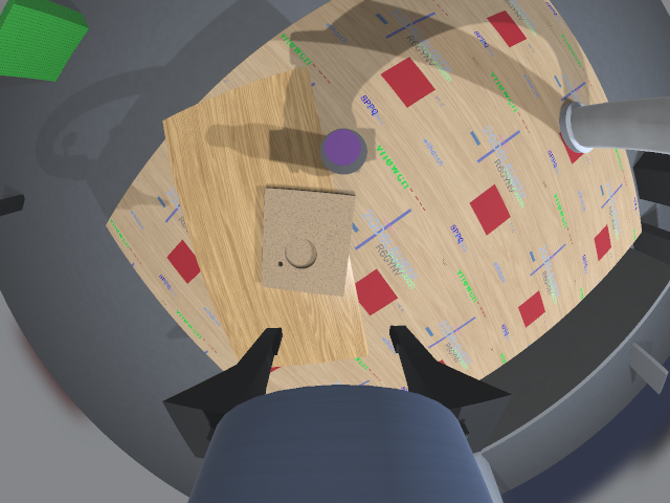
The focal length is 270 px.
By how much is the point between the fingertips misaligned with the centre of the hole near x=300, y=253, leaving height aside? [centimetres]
6.4
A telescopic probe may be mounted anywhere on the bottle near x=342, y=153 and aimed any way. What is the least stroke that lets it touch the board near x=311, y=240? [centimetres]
2.7
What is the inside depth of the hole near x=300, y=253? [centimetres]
0.7
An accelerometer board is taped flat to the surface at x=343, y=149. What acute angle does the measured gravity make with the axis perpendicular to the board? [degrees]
0
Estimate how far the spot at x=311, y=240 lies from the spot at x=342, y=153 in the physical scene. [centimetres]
17.8
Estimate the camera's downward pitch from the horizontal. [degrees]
73
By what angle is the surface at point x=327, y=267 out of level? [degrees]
0
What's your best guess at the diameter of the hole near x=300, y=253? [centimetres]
4.6
